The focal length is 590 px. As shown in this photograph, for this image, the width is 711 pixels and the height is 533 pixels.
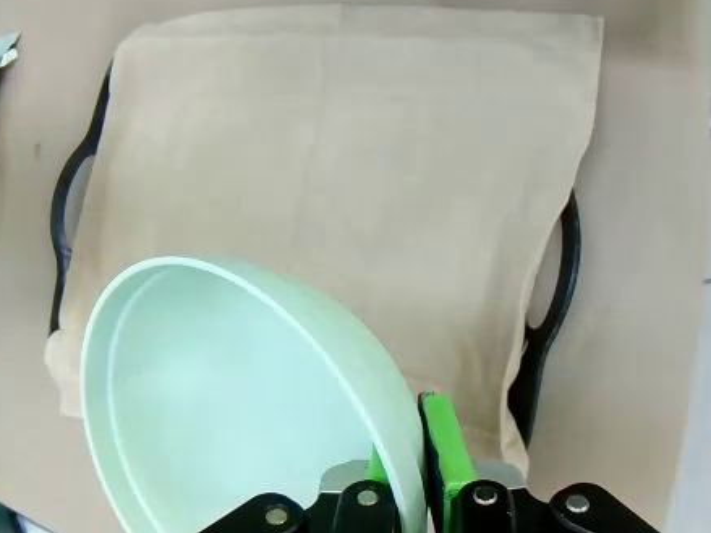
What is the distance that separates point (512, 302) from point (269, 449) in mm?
233

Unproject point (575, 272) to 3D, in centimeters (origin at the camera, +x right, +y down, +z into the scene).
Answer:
(13.3, 0.4, 33.8)

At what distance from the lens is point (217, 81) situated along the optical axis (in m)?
0.460

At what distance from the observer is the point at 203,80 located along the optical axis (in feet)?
1.519

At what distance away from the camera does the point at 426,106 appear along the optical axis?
0.410 meters

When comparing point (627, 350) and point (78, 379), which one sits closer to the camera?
point (627, 350)

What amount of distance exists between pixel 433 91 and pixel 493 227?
0.111 meters

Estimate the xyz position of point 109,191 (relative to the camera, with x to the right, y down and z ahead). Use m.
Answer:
(-0.214, -0.063, 0.478)

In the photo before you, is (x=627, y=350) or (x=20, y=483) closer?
(x=627, y=350)

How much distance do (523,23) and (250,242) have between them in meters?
0.263

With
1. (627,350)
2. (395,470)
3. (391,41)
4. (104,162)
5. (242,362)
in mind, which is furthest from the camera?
(104,162)

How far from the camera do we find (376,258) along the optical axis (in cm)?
40.4

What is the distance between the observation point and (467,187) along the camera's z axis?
39.2 cm

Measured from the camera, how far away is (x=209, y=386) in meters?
0.183

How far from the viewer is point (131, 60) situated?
0.472 m

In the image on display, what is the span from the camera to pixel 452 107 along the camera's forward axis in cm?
40.4

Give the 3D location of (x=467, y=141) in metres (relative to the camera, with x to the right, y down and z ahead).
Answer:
(0.077, -0.087, 0.397)

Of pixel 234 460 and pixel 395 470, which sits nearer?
pixel 395 470

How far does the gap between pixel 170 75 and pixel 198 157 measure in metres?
0.084

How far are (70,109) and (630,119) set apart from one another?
0.496 meters

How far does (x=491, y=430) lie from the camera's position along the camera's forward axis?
364 mm

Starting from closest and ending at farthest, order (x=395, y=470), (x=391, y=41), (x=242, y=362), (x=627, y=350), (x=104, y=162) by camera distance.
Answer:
(x=395, y=470), (x=242, y=362), (x=627, y=350), (x=391, y=41), (x=104, y=162)

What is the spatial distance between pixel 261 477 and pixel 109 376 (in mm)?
60
